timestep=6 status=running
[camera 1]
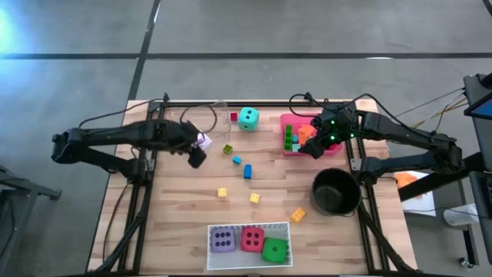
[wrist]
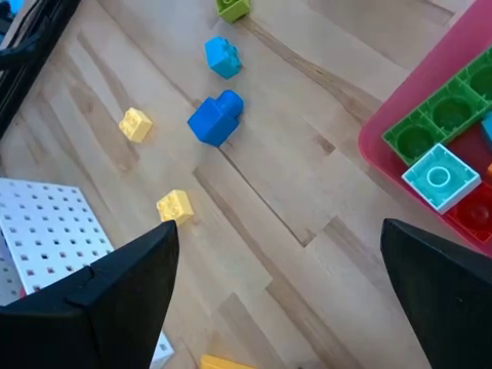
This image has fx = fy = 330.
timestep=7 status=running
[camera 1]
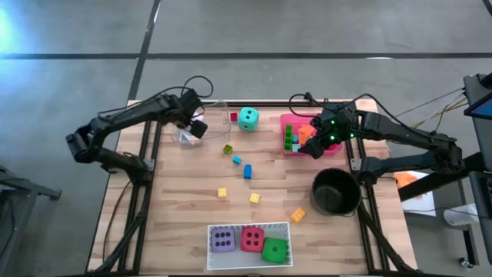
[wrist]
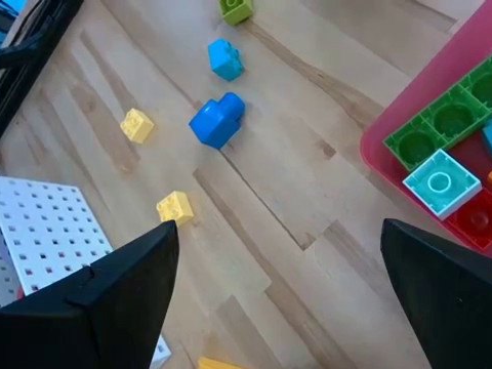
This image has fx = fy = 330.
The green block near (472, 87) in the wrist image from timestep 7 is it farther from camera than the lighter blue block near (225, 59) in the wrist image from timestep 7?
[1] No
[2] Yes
[1]
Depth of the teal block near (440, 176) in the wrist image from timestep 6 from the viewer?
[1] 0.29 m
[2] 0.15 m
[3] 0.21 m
[3]
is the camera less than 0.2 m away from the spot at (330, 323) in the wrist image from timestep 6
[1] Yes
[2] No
[2]
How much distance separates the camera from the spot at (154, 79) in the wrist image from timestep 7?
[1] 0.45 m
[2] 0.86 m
[1]
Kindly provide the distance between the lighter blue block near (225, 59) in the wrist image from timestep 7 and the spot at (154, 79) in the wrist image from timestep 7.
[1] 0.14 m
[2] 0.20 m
[1]
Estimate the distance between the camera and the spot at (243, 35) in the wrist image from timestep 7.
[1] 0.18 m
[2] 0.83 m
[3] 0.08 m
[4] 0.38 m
[4]
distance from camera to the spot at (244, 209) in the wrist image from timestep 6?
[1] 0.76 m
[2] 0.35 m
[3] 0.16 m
[2]
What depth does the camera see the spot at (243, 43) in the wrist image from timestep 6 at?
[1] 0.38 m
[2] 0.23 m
[1]
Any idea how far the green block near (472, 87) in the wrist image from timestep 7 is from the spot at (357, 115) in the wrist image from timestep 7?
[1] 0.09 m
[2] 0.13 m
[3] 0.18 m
[1]
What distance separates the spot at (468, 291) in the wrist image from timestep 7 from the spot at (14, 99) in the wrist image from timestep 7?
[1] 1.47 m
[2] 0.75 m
[2]
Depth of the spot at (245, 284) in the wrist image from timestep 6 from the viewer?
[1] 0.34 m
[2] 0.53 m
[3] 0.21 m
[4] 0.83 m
[1]
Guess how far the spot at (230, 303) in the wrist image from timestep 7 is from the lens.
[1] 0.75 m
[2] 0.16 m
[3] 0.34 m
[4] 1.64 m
[3]
